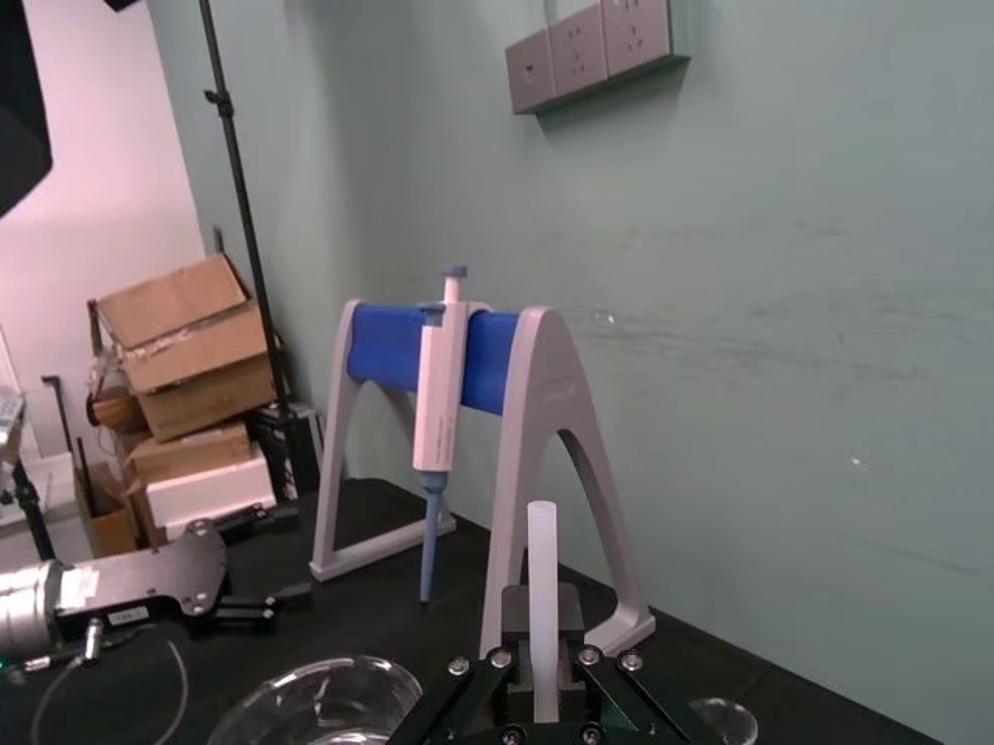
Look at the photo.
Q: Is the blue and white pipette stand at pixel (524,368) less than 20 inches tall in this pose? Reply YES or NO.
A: YES
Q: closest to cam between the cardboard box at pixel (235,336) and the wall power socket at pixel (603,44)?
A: wall power socket
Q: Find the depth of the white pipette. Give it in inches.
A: 16.6
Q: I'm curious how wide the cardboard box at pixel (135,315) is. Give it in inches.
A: 5.7
